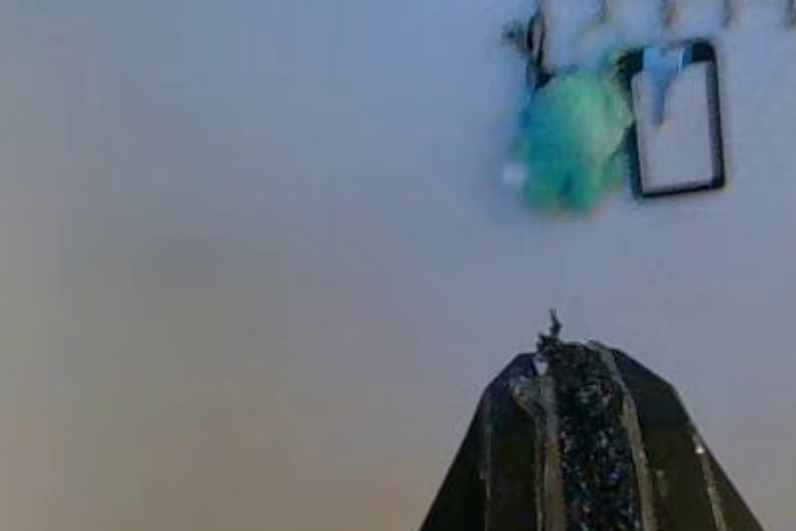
estimated width of the soft teal plush charm ... 6.3 cm
camera range to the soft teal plush charm ... 47.2 cm
